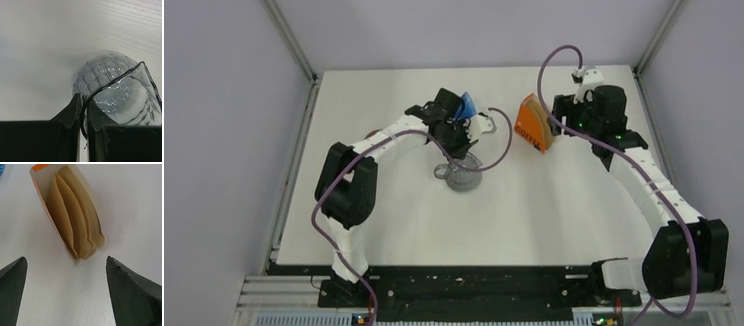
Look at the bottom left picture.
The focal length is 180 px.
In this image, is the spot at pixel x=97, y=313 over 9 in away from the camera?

Yes

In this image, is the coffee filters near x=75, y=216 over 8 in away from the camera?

Yes

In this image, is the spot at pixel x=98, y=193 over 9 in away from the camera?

Yes

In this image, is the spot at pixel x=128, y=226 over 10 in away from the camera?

Yes

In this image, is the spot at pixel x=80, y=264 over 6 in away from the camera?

Yes

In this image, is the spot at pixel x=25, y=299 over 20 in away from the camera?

No

